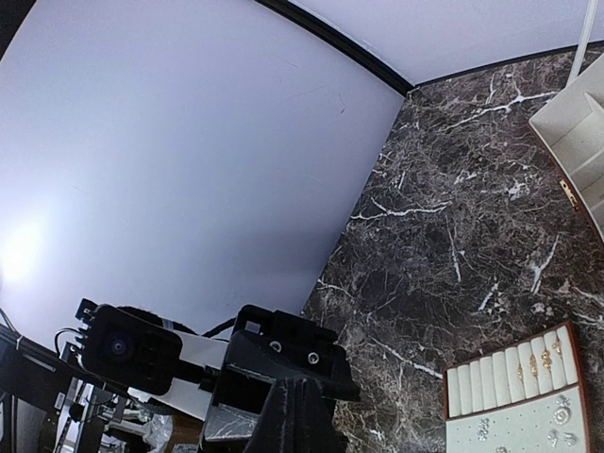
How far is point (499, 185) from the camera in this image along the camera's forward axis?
1.236ft

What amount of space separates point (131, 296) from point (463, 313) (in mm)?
647

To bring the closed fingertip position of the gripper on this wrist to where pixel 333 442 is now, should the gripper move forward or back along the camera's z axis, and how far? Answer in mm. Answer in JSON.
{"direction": "back", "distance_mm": 33}

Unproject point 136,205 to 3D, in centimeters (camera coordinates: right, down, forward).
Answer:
(-33.1, -4.6, 62.8)

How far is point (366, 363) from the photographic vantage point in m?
0.467

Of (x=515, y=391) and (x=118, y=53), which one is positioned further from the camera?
(x=118, y=53)

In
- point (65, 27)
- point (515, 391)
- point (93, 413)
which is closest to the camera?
point (515, 391)

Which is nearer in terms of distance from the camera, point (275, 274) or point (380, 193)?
point (380, 193)

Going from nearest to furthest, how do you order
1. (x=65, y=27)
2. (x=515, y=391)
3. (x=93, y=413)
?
(x=515, y=391)
(x=65, y=27)
(x=93, y=413)

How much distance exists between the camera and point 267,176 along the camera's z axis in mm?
702

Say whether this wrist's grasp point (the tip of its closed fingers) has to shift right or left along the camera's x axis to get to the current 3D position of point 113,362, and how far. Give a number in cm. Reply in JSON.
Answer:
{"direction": "left", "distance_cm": 8.8}

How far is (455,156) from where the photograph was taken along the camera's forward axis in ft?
1.580

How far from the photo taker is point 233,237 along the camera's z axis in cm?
70.0

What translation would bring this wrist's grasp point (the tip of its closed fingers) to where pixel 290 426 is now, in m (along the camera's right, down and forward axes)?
(-0.001, -0.004, -0.026)

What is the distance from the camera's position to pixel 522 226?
1.060ft

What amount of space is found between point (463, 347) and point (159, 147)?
644mm

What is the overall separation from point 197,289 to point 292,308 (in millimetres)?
229

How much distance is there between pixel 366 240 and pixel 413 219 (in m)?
0.125

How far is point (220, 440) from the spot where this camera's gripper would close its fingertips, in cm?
7.9

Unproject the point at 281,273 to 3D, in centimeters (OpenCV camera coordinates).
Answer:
(-2.6, 10.6, 74.2)

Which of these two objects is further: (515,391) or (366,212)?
(366,212)

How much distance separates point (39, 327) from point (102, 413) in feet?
1.303

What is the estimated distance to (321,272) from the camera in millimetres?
774

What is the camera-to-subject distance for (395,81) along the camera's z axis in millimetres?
732

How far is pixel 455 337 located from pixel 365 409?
17.6 cm

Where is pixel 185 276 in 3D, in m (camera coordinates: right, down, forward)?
(-0.237, 0.109, 0.681)

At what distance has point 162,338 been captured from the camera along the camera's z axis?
0.495ft
